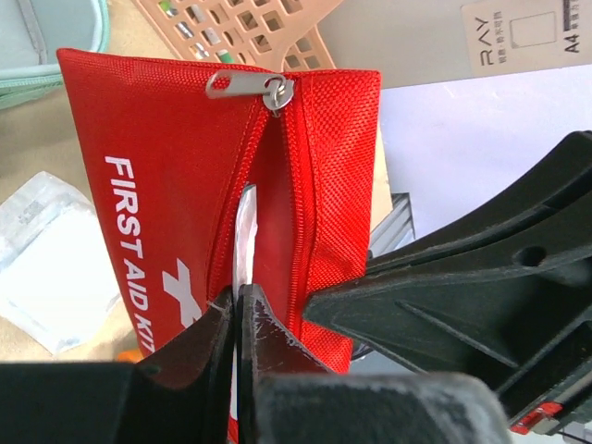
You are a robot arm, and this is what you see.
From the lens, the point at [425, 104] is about 706 mm away.
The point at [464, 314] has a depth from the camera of 154 mm.
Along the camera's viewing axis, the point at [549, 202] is 145 mm out.
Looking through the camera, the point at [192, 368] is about 73 mm away.
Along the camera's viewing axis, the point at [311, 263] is 135 mm out.
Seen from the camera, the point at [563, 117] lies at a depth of 610 mm.
